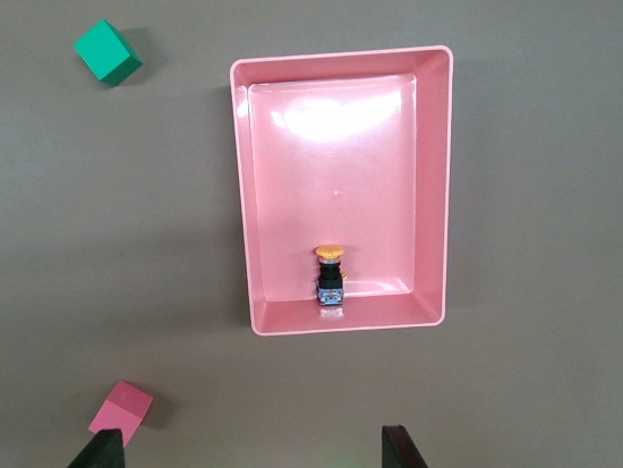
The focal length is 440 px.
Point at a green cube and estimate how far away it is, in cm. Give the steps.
Location: (104, 50)
Opposite edges: (89, 68), (125, 40)
Apparent size = sqrt((125 - 89)^2 + (68 - 40)^2) = 46 px
True size: about 5.4 cm
Distance from the camera = focal length * true size / apparent size = 440 * 5.4 / 46 = 51.7 cm
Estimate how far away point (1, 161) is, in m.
0.59
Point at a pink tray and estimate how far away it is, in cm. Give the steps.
Location: (343, 135)
Opposite edges: (241, 198), (448, 184)
Apparent size = sqrt((448 - 241)^2 + (198 - 184)^2) = 207 px
True size: about 24.6 cm
Distance from the camera = focal length * true size / apparent size = 440 * 24.6 / 207 = 52.3 cm
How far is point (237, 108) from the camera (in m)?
0.51
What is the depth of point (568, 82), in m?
0.56
